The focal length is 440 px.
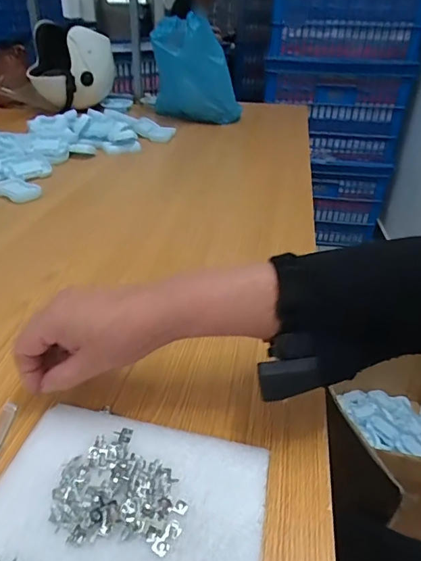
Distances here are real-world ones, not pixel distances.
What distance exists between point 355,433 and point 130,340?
0.41 m

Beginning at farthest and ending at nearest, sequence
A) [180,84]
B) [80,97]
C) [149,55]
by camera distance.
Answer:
[149,55], [80,97], [180,84]

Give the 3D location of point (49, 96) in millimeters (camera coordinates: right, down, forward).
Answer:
(-488, -556, 1337)

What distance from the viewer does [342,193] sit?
2.00 metres

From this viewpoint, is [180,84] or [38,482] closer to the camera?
[38,482]

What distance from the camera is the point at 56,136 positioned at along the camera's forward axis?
3.181 feet

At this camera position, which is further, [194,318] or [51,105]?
[51,105]

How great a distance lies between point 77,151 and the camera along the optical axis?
3.273 feet

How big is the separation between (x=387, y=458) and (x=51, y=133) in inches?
35.75

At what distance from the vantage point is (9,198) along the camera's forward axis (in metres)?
0.77

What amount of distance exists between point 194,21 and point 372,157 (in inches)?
42.62

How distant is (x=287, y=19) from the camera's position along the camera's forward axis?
4.974 feet

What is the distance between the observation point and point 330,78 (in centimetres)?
159.5

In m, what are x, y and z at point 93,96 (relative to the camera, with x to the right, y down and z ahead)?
(-0.355, -0.559, 1.341)

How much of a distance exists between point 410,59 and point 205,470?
163.0 cm

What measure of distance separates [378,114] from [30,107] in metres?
1.27

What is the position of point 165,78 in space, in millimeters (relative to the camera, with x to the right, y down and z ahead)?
(-123, -549, 1204)

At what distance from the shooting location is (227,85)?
3.905 ft

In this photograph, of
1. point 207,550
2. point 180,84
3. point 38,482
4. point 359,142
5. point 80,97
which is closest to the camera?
point 207,550

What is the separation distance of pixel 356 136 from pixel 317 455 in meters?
1.70

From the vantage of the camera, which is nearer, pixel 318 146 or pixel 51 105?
pixel 51 105

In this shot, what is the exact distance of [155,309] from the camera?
0.33m

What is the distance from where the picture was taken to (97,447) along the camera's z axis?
0.34 meters
